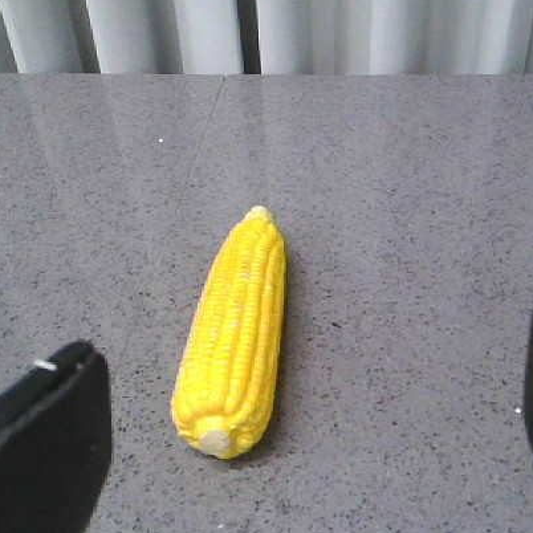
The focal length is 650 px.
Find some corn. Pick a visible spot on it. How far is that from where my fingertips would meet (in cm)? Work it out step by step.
Where the fingertips would meet: pixel (325, 383), depth ≈ 11.7 cm
Corn: pixel (223, 398), depth ≈ 29.9 cm
Forward = object depth - fingertip depth = 29.9 - 11.7 = 18.2 cm
Right of the fingertips ≈ -4.2 cm
Down from the fingertips ≈ 5.6 cm
Straight-line distance = √(forward² + right² + down²) = √(18.2² + (-4.2)² + 5.6²) = 19.5 cm
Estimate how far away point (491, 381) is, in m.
0.36
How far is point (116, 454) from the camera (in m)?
0.33
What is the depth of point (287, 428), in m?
0.34
